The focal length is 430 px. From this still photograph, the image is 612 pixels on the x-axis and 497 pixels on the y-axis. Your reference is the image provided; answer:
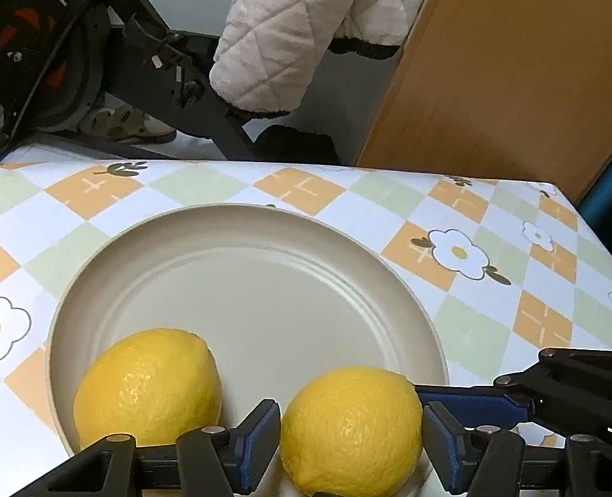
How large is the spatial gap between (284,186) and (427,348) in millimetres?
174

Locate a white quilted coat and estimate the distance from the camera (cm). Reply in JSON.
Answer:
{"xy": [301, 10], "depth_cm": 55.5}

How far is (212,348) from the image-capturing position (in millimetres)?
211

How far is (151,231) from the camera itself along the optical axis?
232mm

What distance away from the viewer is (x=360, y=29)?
0.621 metres

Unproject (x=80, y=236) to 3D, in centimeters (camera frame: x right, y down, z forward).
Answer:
(-14.3, -1.2, 25.0)

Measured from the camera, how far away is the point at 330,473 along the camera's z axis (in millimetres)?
137

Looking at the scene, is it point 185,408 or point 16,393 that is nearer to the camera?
point 185,408

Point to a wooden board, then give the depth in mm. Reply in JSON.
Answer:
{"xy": [543, 50], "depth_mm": 421}

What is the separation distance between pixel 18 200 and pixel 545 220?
0.492 metres

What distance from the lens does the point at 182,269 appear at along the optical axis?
23.7 cm

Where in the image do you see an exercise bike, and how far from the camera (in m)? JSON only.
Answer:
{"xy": [59, 50], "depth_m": 0.845}

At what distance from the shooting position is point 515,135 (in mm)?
503

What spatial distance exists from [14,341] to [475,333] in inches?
11.10

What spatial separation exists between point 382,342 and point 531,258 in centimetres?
20.5

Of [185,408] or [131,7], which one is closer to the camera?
[185,408]

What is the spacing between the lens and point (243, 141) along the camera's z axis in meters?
0.963

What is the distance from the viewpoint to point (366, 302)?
0.251m

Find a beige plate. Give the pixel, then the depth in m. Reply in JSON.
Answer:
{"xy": [266, 240], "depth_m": 0.263}

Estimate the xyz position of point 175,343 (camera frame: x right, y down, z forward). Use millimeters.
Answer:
(-49, 34, 154)

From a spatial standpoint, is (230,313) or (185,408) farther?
(230,313)
